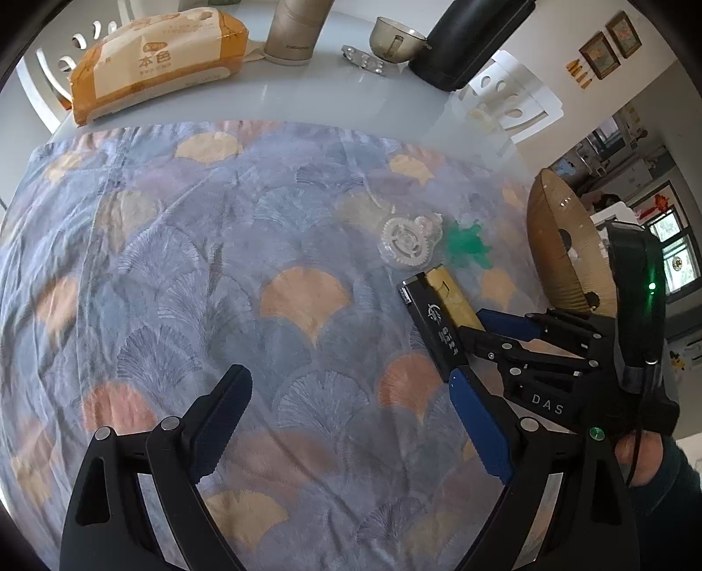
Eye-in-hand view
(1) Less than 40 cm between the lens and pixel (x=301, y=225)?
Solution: yep
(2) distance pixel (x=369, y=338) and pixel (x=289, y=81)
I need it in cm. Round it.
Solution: 30 cm
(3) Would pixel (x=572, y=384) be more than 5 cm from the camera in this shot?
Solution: yep
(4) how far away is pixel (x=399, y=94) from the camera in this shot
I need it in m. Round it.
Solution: 0.32 m
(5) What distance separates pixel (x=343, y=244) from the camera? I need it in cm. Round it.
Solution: 19 cm
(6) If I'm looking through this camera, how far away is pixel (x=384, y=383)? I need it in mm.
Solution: 165 mm
